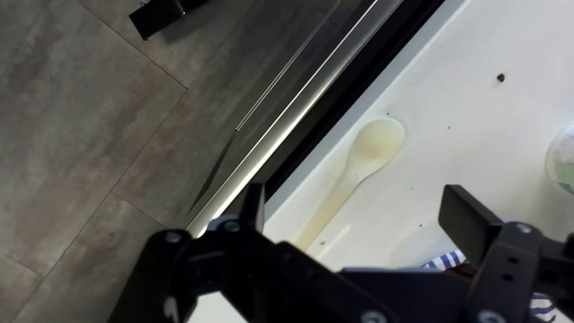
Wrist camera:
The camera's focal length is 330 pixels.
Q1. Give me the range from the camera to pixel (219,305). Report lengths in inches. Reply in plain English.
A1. From the lens, pixel (219,305) is about 11.7 in away.

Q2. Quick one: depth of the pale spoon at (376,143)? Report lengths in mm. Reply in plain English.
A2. The camera sees the pale spoon at (376,143) at a depth of 254 mm.

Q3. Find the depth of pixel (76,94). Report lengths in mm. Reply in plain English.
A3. Relative to the camera, pixel (76,94) sits at a depth of 1053 mm.

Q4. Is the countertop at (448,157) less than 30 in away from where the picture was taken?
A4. Yes.

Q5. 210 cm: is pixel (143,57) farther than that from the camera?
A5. No.

